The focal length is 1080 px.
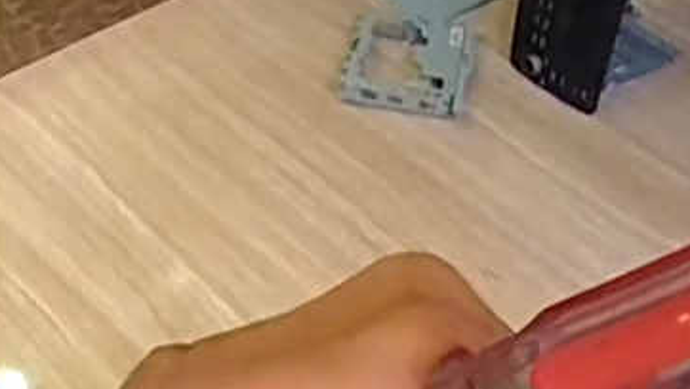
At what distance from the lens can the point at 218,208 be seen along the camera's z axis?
3.464 feet

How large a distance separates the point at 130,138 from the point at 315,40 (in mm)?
235

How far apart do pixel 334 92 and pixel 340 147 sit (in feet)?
0.230

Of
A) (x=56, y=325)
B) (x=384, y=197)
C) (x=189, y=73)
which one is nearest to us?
(x=56, y=325)

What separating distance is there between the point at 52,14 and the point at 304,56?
0.301 meters

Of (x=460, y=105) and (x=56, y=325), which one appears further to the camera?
(x=460, y=105)

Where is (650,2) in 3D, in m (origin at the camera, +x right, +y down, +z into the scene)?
(0.348, -0.218, 1.224)

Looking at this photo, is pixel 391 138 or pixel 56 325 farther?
pixel 391 138

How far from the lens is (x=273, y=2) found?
1.260 metres

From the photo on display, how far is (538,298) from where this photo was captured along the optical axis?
0.987 meters

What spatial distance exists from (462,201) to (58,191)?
1.301 ft

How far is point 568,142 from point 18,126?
572mm

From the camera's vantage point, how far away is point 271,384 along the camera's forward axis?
17.2 cm

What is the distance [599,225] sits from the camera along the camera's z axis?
103.6 centimetres

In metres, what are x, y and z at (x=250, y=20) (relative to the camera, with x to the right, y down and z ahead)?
(-0.108, -0.199, 1.237)

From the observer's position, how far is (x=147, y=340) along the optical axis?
94.3 centimetres

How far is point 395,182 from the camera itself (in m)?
1.083

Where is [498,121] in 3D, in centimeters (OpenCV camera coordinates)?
(16.2, -7.7, 113.6)

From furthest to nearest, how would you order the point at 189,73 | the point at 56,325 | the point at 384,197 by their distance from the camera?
1. the point at 189,73
2. the point at 384,197
3. the point at 56,325

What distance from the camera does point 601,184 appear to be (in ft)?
3.541

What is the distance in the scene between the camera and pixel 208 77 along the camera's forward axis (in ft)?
3.849

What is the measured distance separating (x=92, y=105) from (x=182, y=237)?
0.213m

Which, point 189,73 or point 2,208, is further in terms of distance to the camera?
point 189,73
